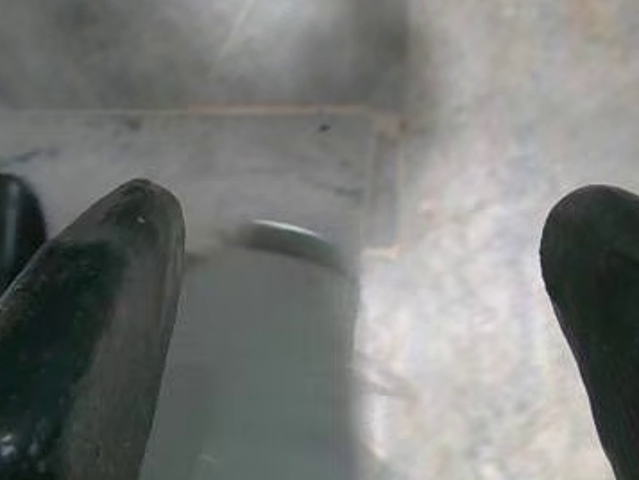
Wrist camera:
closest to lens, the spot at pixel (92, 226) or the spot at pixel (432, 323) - The spot at pixel (92, 226)
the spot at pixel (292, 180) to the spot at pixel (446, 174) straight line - 14 cm
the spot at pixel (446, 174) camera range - 64 cm
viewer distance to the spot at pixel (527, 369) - 66 cm
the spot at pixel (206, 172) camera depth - 63 cm
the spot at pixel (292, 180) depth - 64 cm
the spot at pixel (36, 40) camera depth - 61 cm
